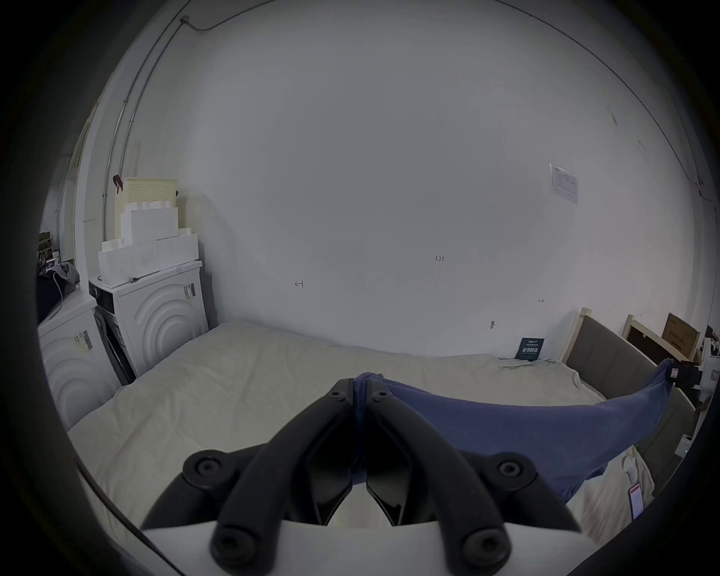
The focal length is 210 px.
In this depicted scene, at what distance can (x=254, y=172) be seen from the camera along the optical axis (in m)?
0.91

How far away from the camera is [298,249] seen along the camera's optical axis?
981 mm

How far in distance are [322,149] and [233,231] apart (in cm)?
64.5

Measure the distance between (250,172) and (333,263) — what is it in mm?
669

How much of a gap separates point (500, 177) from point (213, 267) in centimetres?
161.3

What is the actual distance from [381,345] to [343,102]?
3.986 feet

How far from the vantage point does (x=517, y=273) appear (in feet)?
2.75

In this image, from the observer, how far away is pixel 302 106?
775 mm

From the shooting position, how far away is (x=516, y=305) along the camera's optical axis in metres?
0.88

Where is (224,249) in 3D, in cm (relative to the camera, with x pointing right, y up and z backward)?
(-78.7, 22.4, -105.5)

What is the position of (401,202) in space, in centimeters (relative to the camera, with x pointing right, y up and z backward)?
(17.4, 36.9, -85.1)

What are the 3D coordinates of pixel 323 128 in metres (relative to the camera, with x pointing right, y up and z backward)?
(-0.176, 0.747, -0.802)

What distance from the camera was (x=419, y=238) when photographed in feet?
2.88

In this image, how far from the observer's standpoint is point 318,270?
993 mm

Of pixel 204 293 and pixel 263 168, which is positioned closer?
pixel 263 168

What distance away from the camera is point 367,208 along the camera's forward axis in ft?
2.89

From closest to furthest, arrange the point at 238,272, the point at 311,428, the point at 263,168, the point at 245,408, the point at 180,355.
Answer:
the point at 311,428 < the point at 245,408 < the point at 180,355 < the point at 263,168 < the point at 238,272

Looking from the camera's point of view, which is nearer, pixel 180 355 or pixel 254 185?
pixel 180 355

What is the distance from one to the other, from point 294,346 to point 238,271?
544 mm

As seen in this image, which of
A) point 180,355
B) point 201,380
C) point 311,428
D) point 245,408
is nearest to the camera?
point 311,428

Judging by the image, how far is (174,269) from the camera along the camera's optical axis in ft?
2.62

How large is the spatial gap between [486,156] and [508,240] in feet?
1.30

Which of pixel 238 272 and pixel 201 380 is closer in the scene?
pixel 201 380
